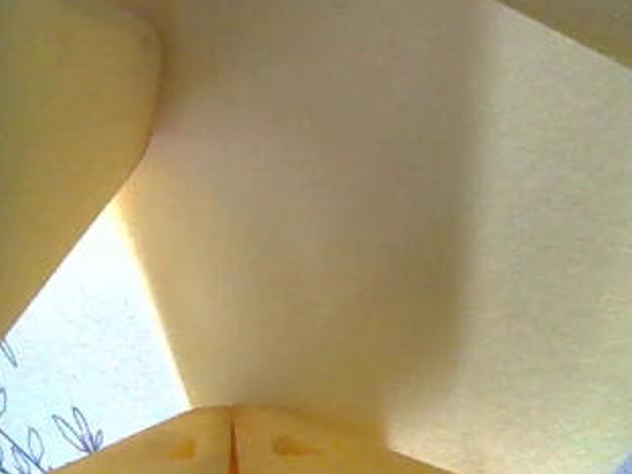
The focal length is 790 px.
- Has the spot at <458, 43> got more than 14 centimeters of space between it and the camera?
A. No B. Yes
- A.
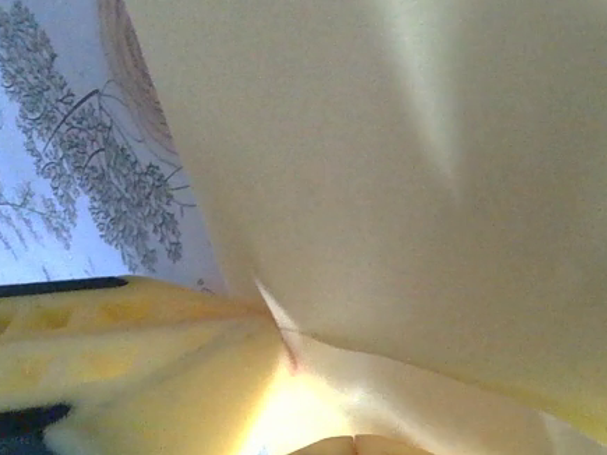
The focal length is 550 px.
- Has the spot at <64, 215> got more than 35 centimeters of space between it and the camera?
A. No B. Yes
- A.
